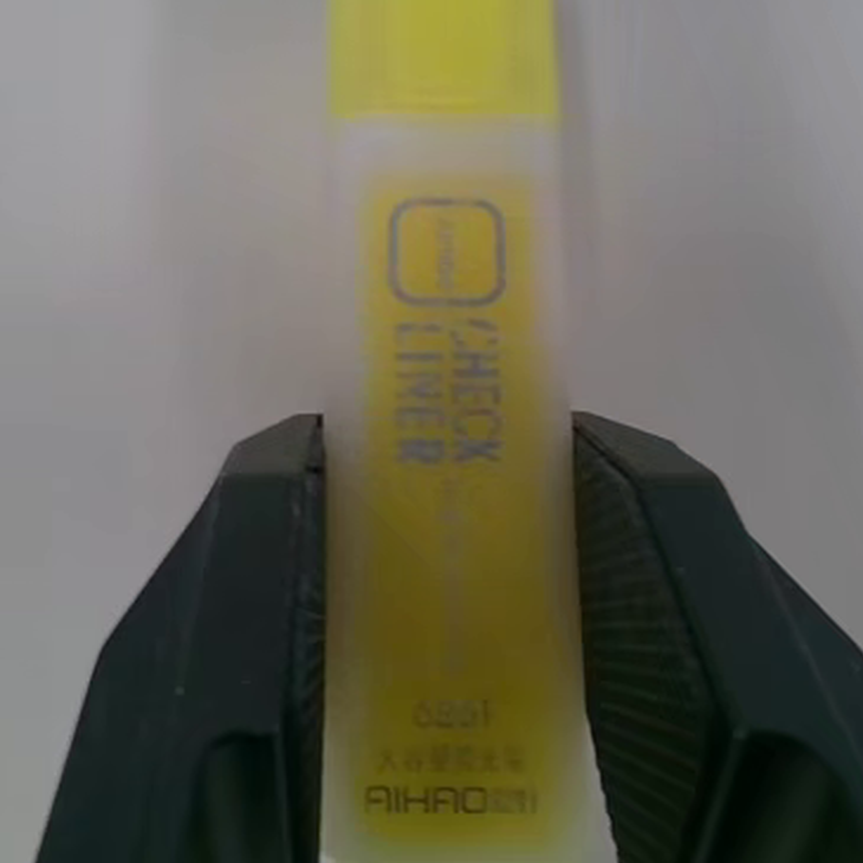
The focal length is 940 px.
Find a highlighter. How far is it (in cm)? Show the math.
Pixel: (440, 379)
Edges: (339, 388), (561, 388)
Size in the image = 561 - 339 = 222 px
Actual size ≈ 2.0 cm
Depth = focal length × actual size / size in the image = 940 × 2.0 / 222 = 8.5 cm
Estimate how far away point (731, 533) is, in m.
0.07
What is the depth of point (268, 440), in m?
0.09
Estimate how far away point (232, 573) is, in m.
0.07
